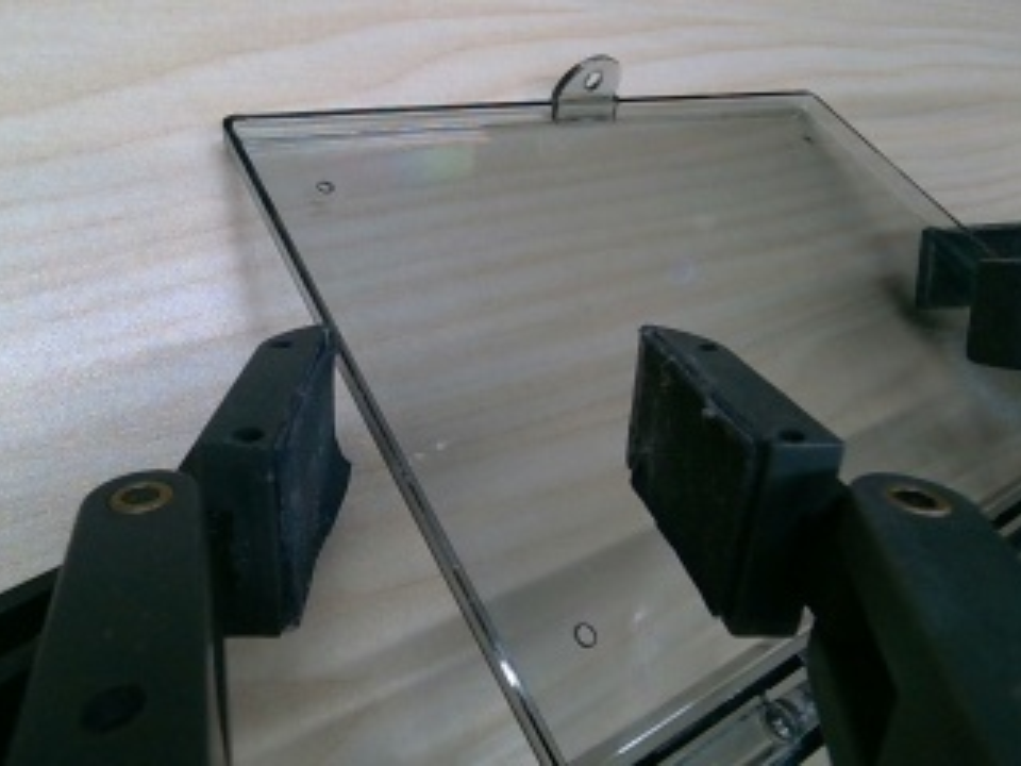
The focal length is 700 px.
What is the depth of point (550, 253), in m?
0.157
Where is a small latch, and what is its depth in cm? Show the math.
Location: (582, 94)
Edges: (587, 59), (587, 119)
Apparent size = 119 - 59 = 60 px
Physical size ≈ 1.4 cm
Distance from the camera = focal length · physical size / apparent size = 700 · 1.4 / 60 = 16.3 cm
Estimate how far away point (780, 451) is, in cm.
6.3
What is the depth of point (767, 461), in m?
0.063
